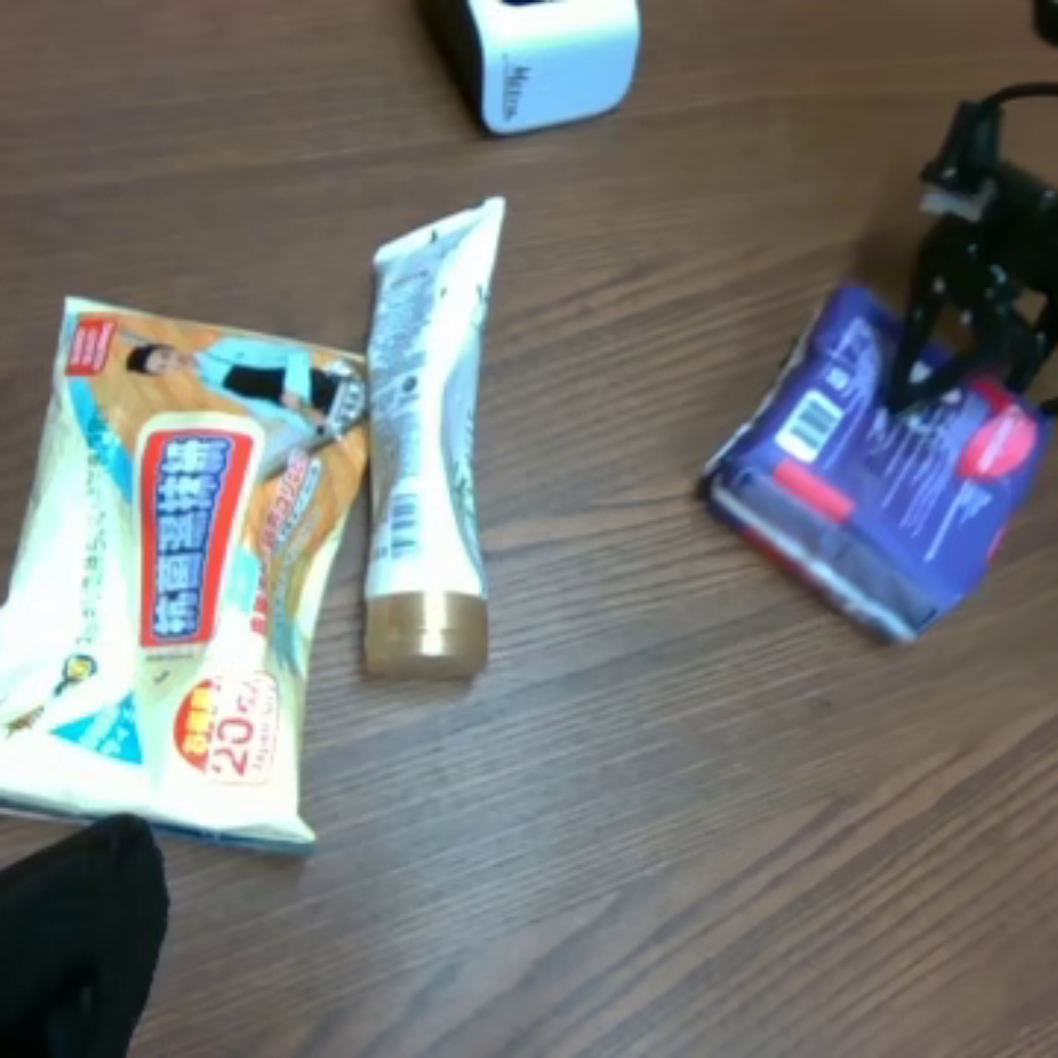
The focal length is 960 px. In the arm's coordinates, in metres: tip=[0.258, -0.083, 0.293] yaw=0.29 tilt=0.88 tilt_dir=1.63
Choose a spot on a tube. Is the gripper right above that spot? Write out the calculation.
Tube: at (424, 589)
Spot straight below the gripper: (428, 908)
Offset right in the picture ~ -0.015 m
Offset up in the picture ~ 0.111 m
Picture right, in the arm's axes = (cos(yaw), sin(yaw)) = (cos(0.29), sin(0.29)) = (0.958, 0.286)
Picture up, in the arm's axes = (-sin(yaw), cos(yaw)) = (-0.286, 0.958)
Move = offset right * picture right + offset up * picture up = -0.015 * (0.958, 0.286) + 0.111 * (-0.286, 0.958) = (-0.046, 0.102) m
Target = tip + move = (0.258, -0.083) + (-0.046, 0.102) = (0.212, 0.019) m
Distance to move = sqrt((-0.046)**2 + 0.102**2) = 0.112 m
Lined up (within 0.02 m)? 0.112 >= 0.02, so no
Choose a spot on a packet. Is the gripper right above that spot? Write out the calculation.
Packet: at (204, 456)
Spot straight below the gripper: (428, 908)
Offset right in the picture ~ -0.101 m
Offset up in the picture ~ 0.157 m
Picture right, in the arm's axes = (cos(yaw), sin(yaw)) = (cos(0.29), sin(0.29)) = (0.958, 0.286)
Picture up, in the arm's axes = (-sin(yaw), cos(yaw)) = (-0.286, 0.958)
Move = offset right * picture right + offset up * picture up = -0.101 * (0.958, 0.286) + 0.157 * (-0.286, 0.958) = (-0.142, 0.122) m
Target = tip + move = (0.258, -0.083) + (-0.142, 0.122) = (0.116, 0.039) m
Distance to move = sqrt((-0.142)**2 + 0.122**2) = 0.187 m
Lined up (within 0.02 m)? 0.187 >= 0.02, so no
